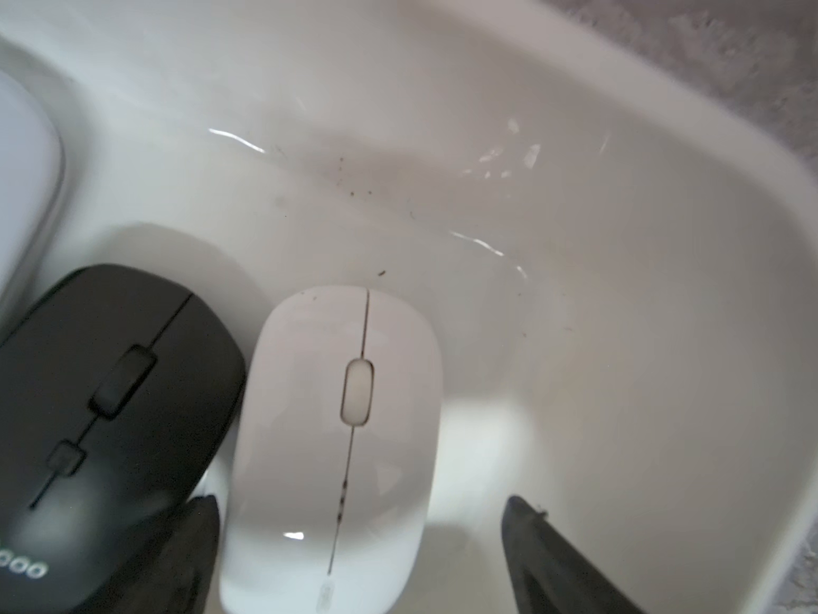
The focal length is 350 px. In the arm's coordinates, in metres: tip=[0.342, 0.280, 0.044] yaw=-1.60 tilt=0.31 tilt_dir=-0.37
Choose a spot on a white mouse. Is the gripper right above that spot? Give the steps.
White mouse: pixel (339, 417)
Spot straight below the gripper: (362, 514)
Offset right in the picture ≈ -0.006 m
Offset up in the picture ≈ 0.027 m
Picture right, in the arm's axes = (cos(yaw), sin(yaw)) = (cos(-1.60), sin(-1.60)) = (-0.029, -1.000)
Picture up, in the arm's axes = (-sin(yaw), cos(yaw)) = (1.000, -0.029)
Move = offset right × picture right + offset up × picture up = -0.006 × (-0.029, -1.000) + 0.027 × (1.000, -0.029) = (0.027, 0.005) m
New position = tip + move = (0.342, 0.280) + (0.027, 0.005) = (0.369, 0.285) m
Length of the move = √(0.027² + 0.005²) = 0.027 m
Lined up (within 0.02 m)? 0.027 ≥ 0.02, so no
